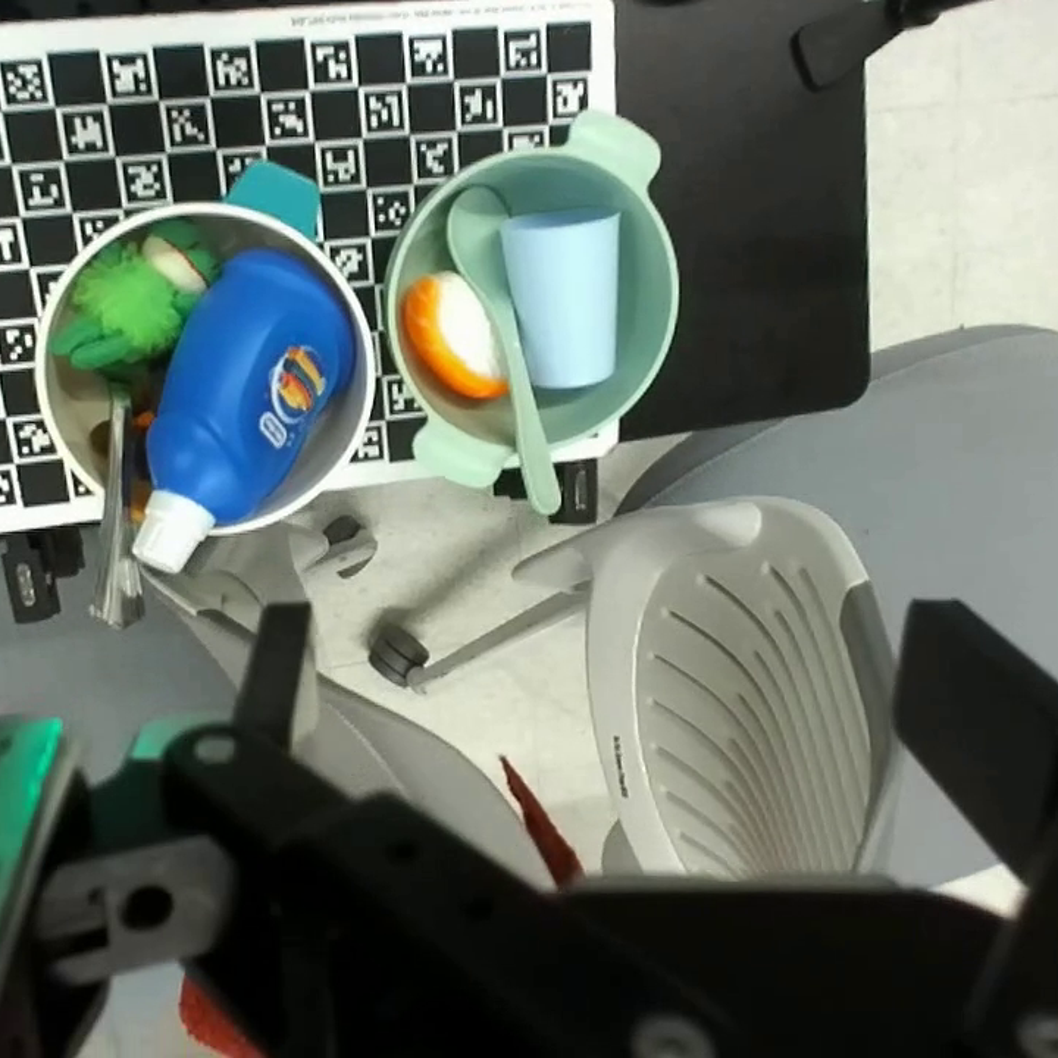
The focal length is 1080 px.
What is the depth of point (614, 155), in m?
0.491
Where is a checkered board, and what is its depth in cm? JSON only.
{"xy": [52, 127], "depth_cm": 48.6}
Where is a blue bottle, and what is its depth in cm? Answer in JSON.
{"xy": [262, 365], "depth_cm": 45.3}
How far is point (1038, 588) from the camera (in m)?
1.058
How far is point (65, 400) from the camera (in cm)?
47.8
